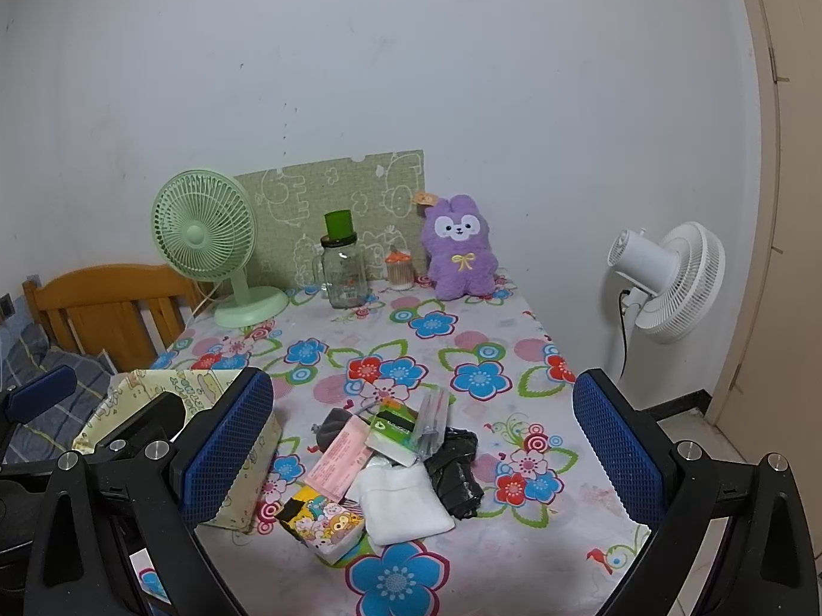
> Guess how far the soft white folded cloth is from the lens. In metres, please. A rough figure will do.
I'd estimate 0.27 m.
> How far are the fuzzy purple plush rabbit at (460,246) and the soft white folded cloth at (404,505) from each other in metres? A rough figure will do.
Around 0.51 m, point to point.
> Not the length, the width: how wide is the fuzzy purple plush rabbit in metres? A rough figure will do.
My estimate is 0.13 m.
